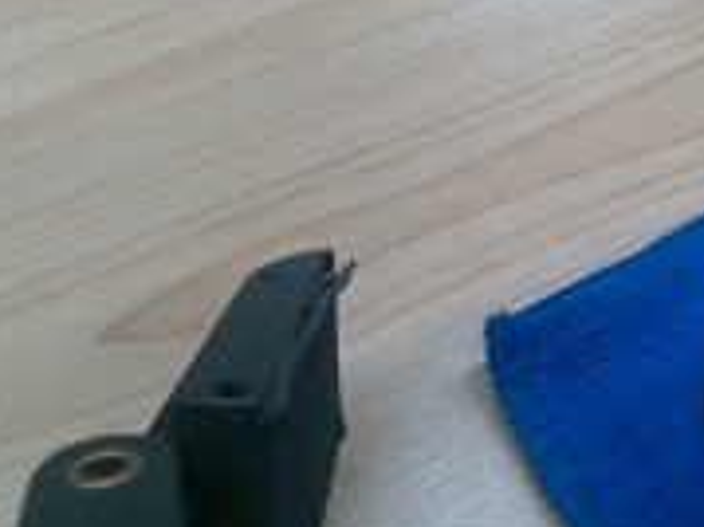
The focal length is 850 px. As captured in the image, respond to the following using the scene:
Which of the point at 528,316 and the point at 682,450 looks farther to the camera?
the point at 528,316

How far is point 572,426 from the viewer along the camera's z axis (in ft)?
0.381

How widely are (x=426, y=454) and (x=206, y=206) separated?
0.053m

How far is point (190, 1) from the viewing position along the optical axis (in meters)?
0.160

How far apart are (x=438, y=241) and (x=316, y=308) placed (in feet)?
0.155

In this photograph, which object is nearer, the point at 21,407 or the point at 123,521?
the point at 123,521

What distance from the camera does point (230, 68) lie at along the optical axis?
15.2 centimetres

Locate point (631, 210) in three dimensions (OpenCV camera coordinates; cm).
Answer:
(4.5, -0.9, 13.3)

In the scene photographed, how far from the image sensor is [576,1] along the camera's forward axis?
0.155 metres

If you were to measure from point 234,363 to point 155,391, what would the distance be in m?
0.051

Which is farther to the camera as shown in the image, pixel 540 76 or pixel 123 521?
pixel 540 76

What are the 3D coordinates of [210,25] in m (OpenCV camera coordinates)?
(-0.025, -0.043, 0.157)

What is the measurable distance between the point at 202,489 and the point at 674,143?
0.335ft

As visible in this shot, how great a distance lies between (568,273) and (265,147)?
54mm

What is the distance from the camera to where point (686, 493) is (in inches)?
3.65

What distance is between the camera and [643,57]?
14.8cm

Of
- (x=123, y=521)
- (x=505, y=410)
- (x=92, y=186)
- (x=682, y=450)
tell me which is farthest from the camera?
(x=92, y=186)

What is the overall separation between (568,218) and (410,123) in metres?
0.031

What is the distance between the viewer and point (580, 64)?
14.8 centimetres

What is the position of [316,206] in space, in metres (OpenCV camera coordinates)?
(-0.005, -0.009, 0.137)

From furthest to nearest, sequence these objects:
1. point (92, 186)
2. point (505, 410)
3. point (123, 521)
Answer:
point (92, 186)
point (505, 410)
point (123, 521)

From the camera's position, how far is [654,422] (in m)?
0.097

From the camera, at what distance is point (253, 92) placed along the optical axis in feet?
0.490
